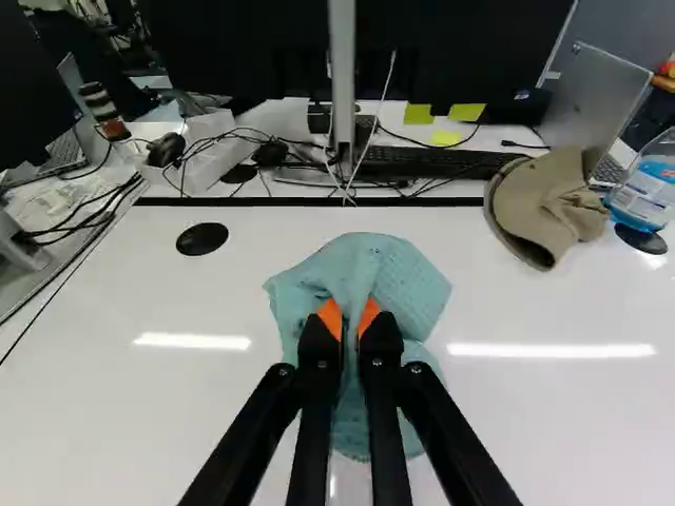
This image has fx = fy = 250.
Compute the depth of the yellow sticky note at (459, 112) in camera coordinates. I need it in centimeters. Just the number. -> 58.6
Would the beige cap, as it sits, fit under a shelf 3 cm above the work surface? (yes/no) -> No
